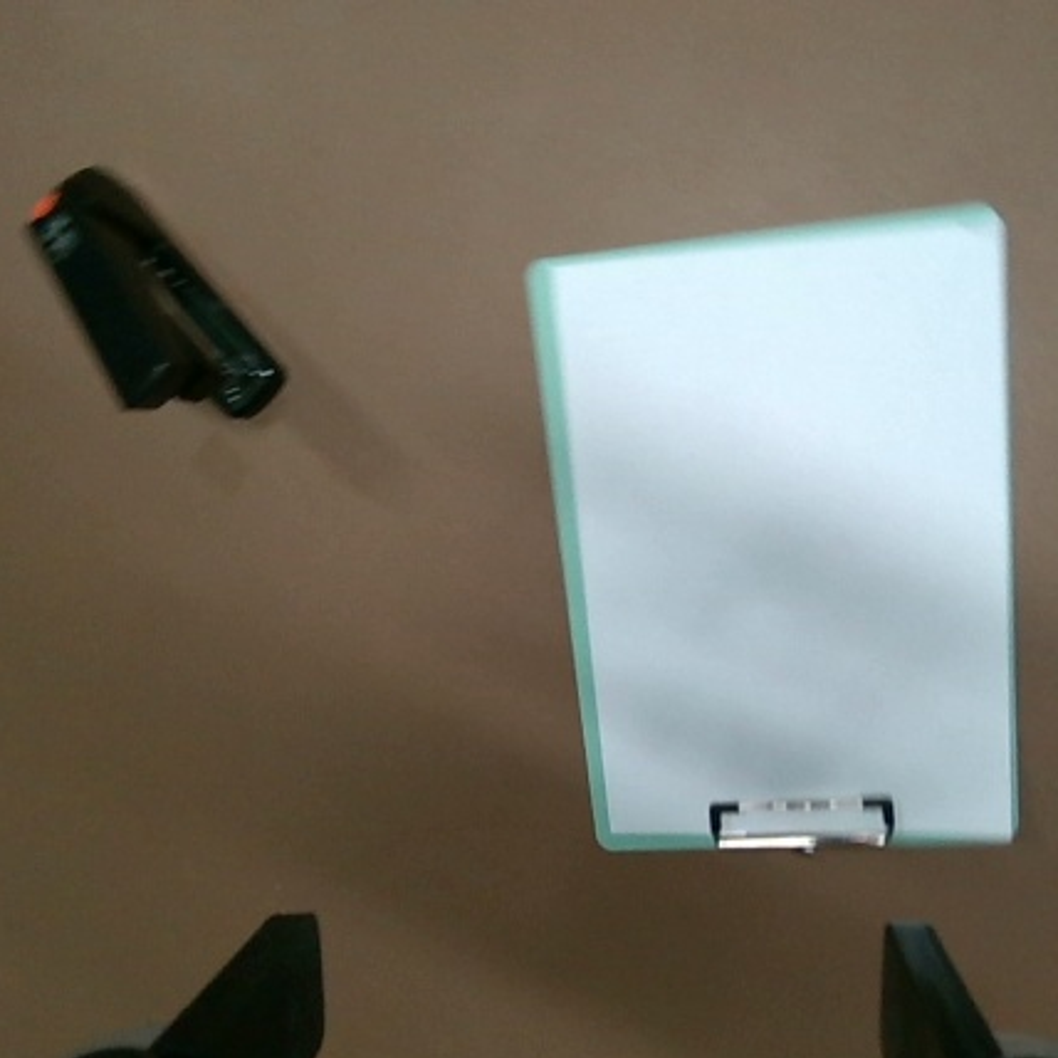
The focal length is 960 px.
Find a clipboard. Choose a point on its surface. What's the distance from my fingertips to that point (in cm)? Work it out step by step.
Where the fingertips would meet: pixel (610, 945), depth ~ 16.4 cm
Clipboard: pixel (774, 406), depth ~ 46.3 cm
Forward = object depth - fingertip depth = 46.3 - 16.4 = 29.9 cm
Right of the fingertips ~ 6.0 cm
Down from the fingertips ~ -15.2 cm
Total distance = sqrt(forward**2 + right**2 + down**2) = sqrt(29.9**2 + 6.0**2 + (-15.2)**2) = 34.1 cm
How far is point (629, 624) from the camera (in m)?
0.497
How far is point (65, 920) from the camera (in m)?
0.593
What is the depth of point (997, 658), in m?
0.470
